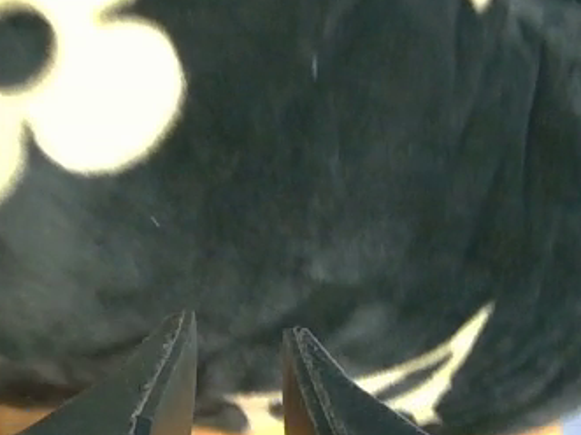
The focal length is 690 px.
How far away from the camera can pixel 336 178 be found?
260 millimetres

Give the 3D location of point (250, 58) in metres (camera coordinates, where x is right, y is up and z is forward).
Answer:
(-0.014, 0.052, 0.227)

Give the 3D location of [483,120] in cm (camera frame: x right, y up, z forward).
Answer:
(8.2, 4.1, 30.2)

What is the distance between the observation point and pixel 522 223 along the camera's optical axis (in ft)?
1.066

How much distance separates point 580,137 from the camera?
34.2 cm

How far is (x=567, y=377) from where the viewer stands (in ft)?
1.313

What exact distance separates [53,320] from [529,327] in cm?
23.3

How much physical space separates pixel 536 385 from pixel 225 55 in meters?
0.277

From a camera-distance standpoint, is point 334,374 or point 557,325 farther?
point 557,325

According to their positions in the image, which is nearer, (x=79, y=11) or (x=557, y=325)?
(x=79, y=11)

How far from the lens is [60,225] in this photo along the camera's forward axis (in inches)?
8.91

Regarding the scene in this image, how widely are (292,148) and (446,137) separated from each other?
7.6 centimetres

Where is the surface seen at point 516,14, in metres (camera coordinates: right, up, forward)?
(0.105, 0.095, 0.333)

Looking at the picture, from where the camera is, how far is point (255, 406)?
0.335 m

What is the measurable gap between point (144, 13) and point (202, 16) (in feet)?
0.061

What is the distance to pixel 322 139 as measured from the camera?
25.2cm

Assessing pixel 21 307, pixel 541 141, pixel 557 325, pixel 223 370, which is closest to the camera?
pixel 21 307

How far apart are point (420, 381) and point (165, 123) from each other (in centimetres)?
20.2

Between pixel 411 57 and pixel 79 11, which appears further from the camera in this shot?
pixel 411 57

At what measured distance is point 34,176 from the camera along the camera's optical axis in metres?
0.214

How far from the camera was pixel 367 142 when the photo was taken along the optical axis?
0.862ft

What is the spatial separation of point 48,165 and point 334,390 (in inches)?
5.68

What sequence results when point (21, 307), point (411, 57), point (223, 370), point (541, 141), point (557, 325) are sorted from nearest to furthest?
point (21, 307) → point (411, 57) → point (223, 370) → point (541, 141) → point (557, 325)
